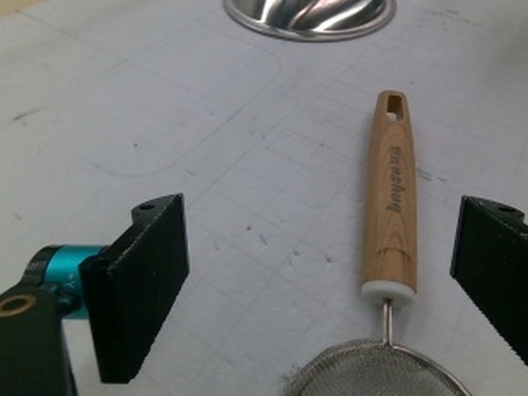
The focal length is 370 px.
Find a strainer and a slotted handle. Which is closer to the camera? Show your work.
Strainer: at (364, 371), depth ≈ 12.7 cm
Slotted handle: at (390, 207), depth ≈ 15.7 cm
Comparison: 12.7 < 15.7
Closer to the camera: strainer
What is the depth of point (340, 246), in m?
0.166
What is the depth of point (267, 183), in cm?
18.9
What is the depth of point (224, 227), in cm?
17.2
